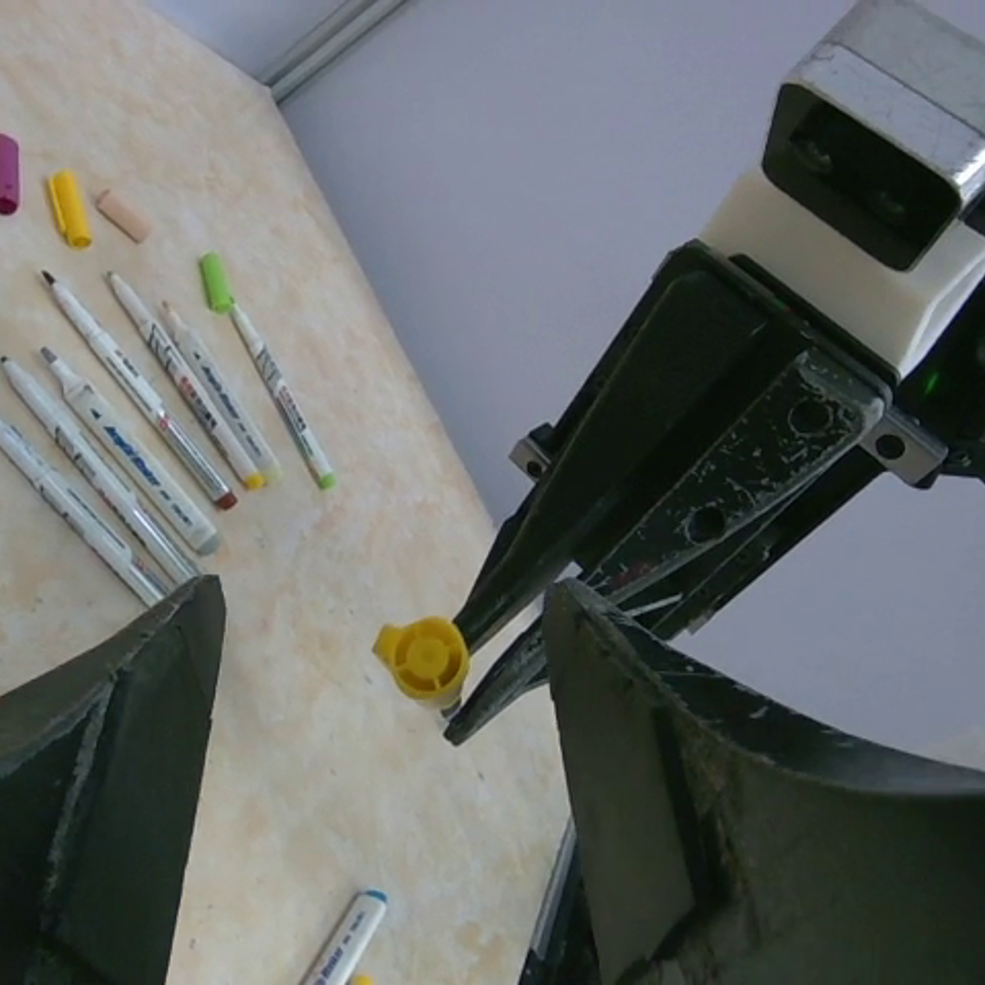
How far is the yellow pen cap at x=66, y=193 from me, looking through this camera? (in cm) 39.0 centimetres
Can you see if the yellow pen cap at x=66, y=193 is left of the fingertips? Yes
